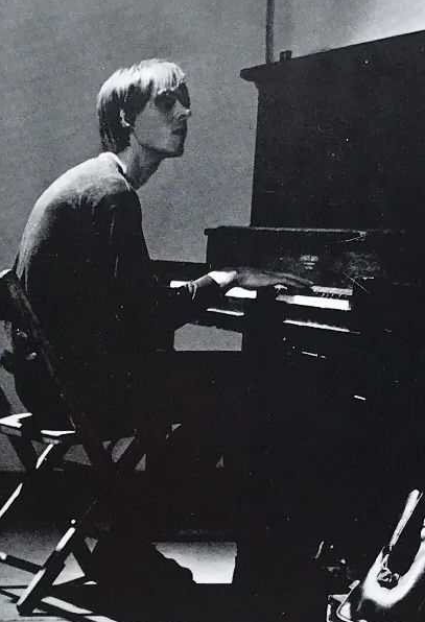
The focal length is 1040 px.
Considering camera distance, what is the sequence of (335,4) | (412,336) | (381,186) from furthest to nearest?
1. (335,4)
2. (381,186)
3. (412,336)

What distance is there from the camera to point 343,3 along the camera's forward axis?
4815mm

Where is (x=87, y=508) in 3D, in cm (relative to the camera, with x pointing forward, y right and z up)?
(301, -36, -57)

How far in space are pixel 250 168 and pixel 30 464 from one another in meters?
2.22

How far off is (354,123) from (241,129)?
1.36 meters

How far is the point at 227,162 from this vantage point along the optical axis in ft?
16.0

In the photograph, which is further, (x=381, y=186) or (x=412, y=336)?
(x=381, y=186)

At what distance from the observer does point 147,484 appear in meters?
3.11

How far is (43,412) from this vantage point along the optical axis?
10.2ft

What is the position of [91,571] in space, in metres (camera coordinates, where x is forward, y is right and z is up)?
(3.23, -0.37, -0.80)

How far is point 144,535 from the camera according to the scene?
3297mm

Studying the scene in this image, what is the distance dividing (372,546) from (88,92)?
2387mm

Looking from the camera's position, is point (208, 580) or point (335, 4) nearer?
point (208, 580)

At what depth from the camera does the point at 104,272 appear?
10.3ft

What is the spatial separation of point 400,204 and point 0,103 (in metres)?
1.95

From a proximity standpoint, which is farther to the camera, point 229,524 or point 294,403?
point 229,524

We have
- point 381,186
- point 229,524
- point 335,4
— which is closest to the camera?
point 381,186

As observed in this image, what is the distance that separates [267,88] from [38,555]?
1.94 metres

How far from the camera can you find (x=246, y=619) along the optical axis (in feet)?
9.84

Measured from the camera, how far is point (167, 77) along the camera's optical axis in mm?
3624

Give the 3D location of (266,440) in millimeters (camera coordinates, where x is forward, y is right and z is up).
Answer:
(3132, 163, -390)

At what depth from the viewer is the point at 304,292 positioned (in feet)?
10.9

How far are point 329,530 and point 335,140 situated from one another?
53.4 inches
